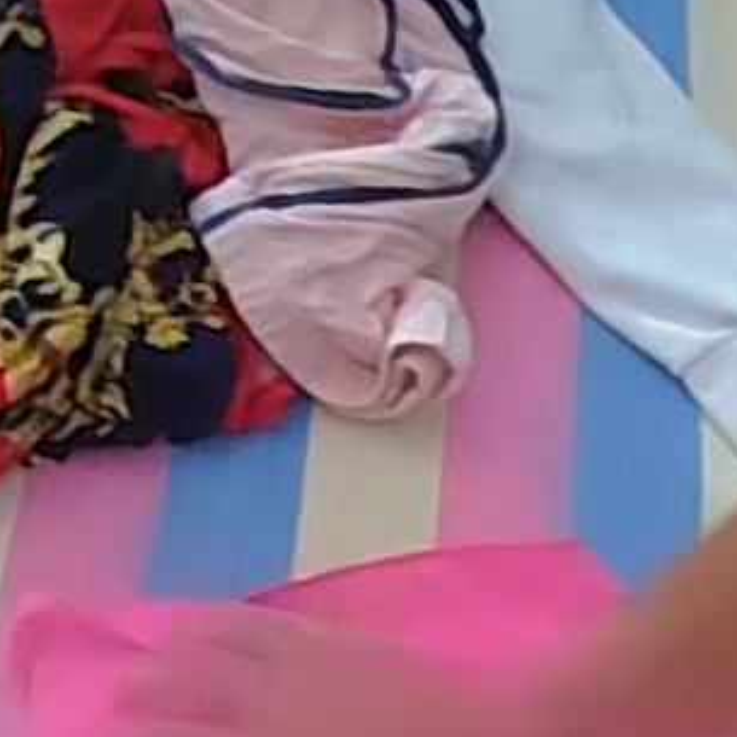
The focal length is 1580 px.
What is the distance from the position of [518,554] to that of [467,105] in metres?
0.195

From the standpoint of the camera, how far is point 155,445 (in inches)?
24.62

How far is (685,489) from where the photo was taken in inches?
26.75

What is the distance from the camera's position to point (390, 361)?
62.7cm

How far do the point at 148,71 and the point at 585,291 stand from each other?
0.695 ft

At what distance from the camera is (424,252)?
0.654m

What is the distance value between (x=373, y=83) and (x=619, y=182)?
126mm

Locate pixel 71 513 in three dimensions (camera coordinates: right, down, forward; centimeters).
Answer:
(-11.6, 5.6, 61.2)

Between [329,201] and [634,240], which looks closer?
[329,201]

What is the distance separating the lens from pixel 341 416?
0.654 meters

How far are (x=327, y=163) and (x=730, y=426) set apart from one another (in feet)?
0.669

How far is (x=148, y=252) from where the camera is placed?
0.630m

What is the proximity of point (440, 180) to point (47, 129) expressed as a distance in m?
0.163

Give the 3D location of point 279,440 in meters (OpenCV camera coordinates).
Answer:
(-0.036, 0.030, 0.644)

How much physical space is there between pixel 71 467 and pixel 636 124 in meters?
0.305

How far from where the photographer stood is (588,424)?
694mm

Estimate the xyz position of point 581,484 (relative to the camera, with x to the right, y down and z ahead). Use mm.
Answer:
(93, 51, 694)

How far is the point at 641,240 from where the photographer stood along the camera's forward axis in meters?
0.708

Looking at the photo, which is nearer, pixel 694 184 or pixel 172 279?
pixel 172 279

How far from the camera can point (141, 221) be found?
63.2 centimetres
